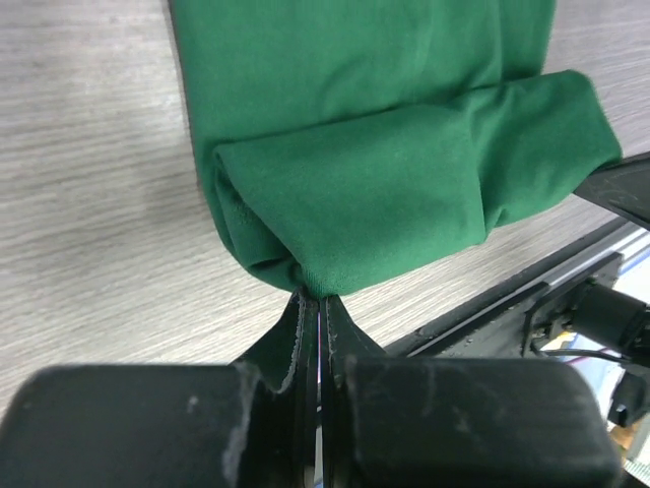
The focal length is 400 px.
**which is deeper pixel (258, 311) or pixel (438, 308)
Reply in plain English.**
Of the pair pixel (258, 311) and pixel (438, 308), the one farther out is pixel (438, 308).

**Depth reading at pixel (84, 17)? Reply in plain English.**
In camera coordinates, pixel (84, 17) has a depth of 0.129 m.

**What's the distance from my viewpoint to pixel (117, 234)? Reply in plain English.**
The distance from the camera to pixel (117, 234) comes out to 0.159 m.

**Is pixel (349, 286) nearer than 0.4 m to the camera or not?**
yes

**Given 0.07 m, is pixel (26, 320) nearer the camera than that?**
no

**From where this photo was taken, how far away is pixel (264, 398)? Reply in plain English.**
Along the camera's viewing axis, pixel (264, 398) is 0.043 m out.

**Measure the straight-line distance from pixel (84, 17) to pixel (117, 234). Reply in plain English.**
As the crow flies, pixel (84, 17) to pixel (117, 234) is 0.076 m.

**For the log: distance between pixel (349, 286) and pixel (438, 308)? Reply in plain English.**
A straight line from pixel (349, 286) to pixel (438, 308) would be 0.188 m long.

